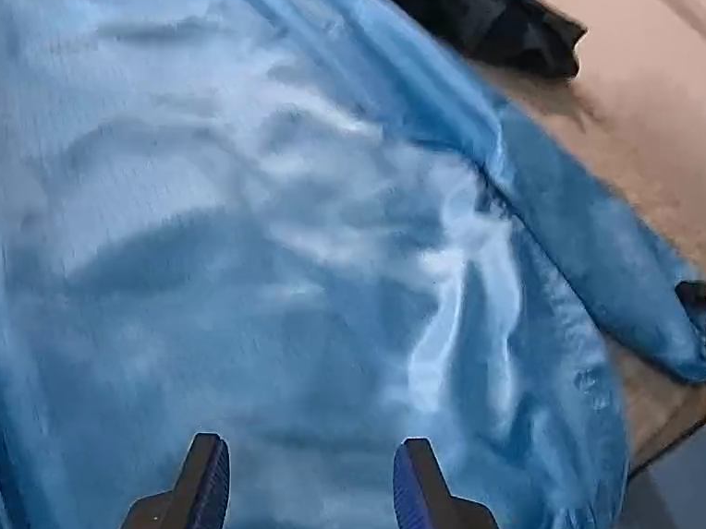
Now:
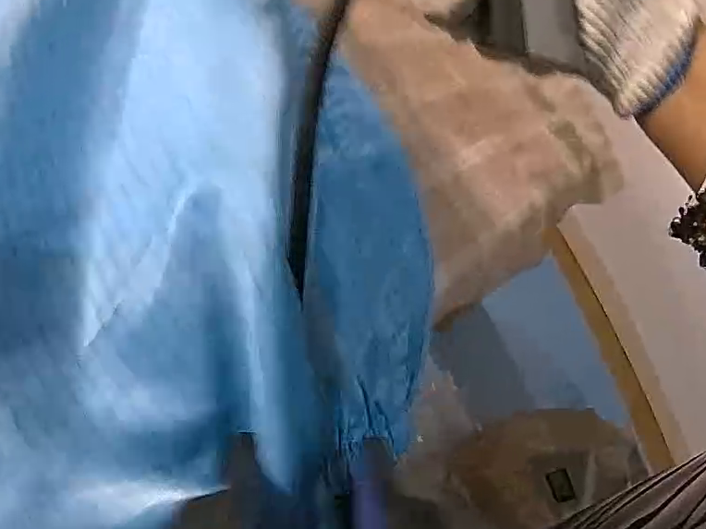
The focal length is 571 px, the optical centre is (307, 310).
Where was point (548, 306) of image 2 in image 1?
[705, 472]
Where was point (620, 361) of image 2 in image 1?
out of view
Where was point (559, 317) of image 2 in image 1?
out of view
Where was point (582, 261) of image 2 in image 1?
out of view
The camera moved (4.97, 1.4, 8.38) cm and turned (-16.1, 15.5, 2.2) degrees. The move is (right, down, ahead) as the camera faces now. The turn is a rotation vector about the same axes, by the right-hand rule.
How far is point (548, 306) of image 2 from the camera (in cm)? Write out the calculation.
Match in image 1: (705, 472)
Lens distortion: too large to triangulate
Depth ≈ 93.9 cm
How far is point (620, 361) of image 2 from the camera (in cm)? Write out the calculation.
Match in image 1: out of view, so can't triangulate
Depth ≈ 105.5 cm
